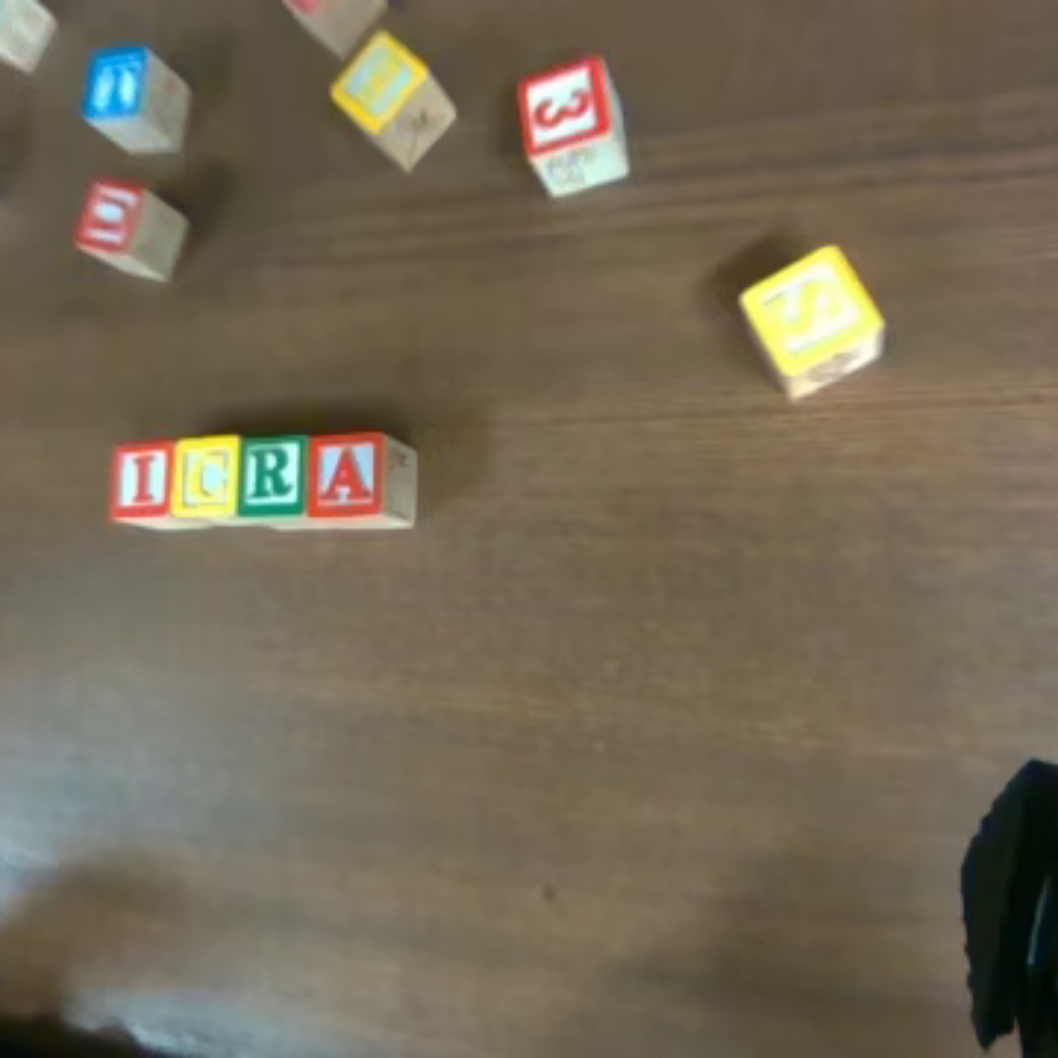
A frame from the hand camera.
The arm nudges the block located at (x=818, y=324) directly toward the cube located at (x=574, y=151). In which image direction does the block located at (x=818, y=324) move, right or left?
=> left
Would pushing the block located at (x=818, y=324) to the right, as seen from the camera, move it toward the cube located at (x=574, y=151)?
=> no
